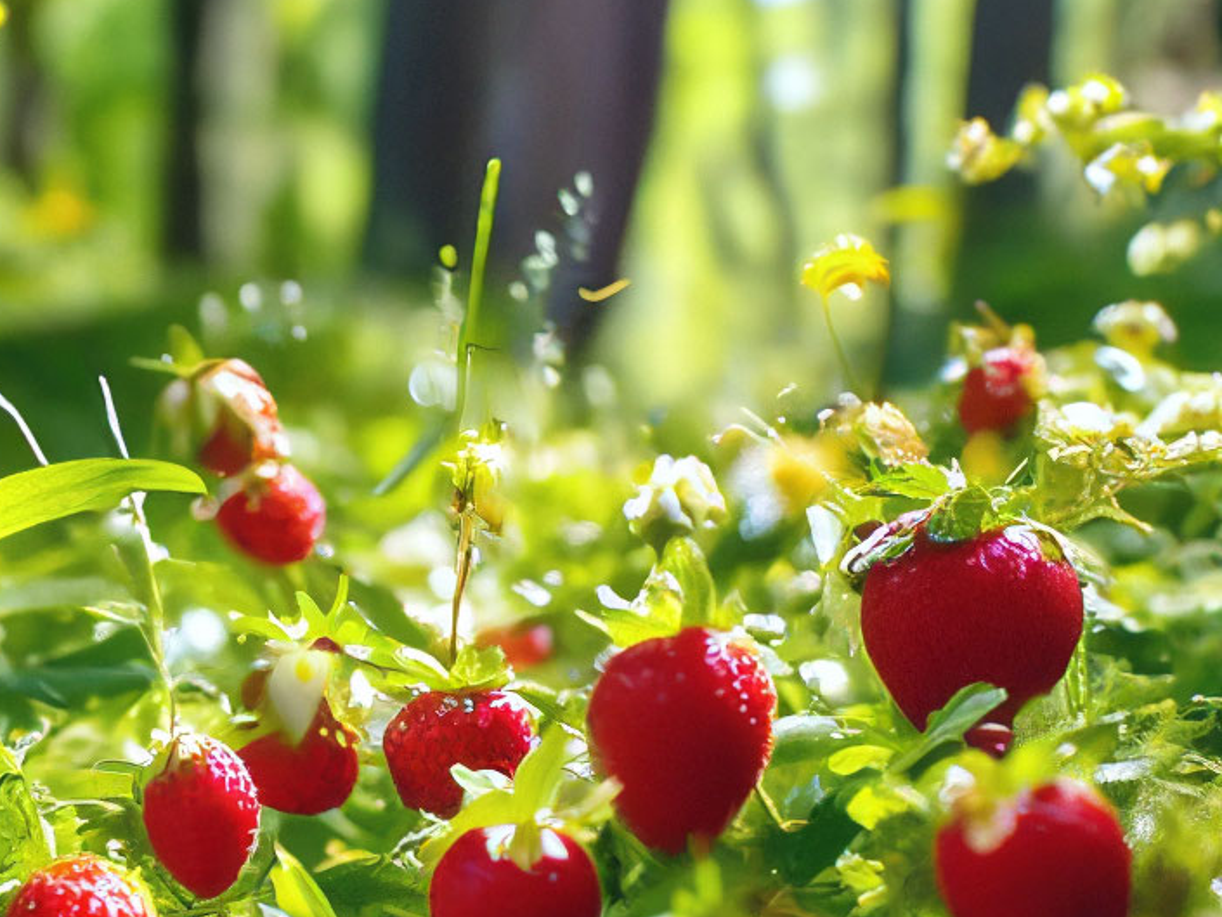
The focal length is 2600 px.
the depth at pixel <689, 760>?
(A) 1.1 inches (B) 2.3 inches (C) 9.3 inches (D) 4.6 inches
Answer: C
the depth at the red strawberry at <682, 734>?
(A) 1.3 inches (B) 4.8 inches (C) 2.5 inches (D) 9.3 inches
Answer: D
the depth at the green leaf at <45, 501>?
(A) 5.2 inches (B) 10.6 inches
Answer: B
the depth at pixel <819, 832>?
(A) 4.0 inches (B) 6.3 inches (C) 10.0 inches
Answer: C
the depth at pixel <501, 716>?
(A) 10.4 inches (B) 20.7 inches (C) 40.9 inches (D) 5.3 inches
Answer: A
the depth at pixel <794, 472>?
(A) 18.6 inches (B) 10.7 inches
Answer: B
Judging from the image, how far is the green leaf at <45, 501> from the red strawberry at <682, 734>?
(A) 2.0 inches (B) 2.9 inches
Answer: B
